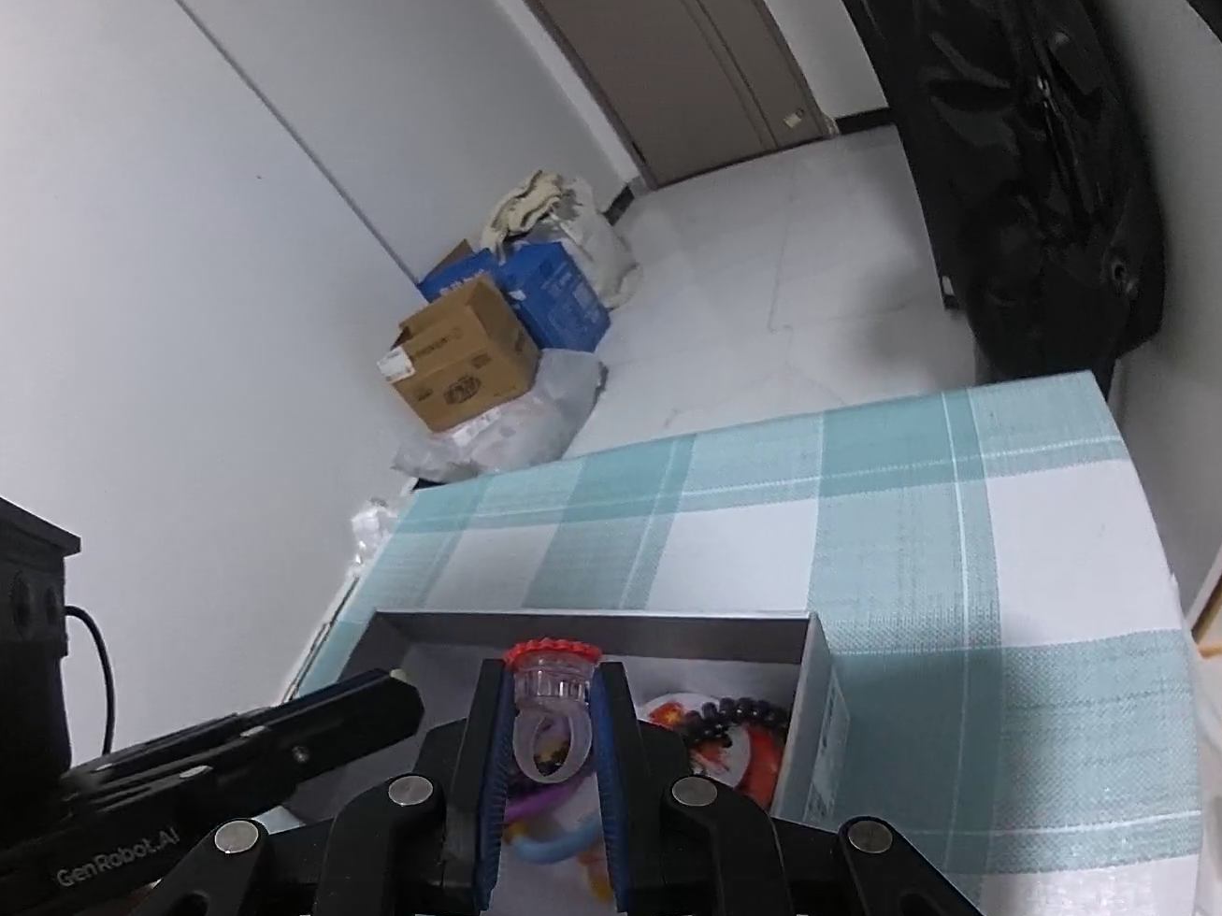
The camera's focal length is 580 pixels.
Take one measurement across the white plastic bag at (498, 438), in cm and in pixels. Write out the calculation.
True span ≈ 43.6 cm
Edges: (433, 481), (603, 371)
Span in the image = sqrt((603 - 433)^2 + (481 - 371)^2) = 202 px
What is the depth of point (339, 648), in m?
0.349
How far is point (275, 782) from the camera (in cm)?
12.1
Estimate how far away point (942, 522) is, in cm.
18.2
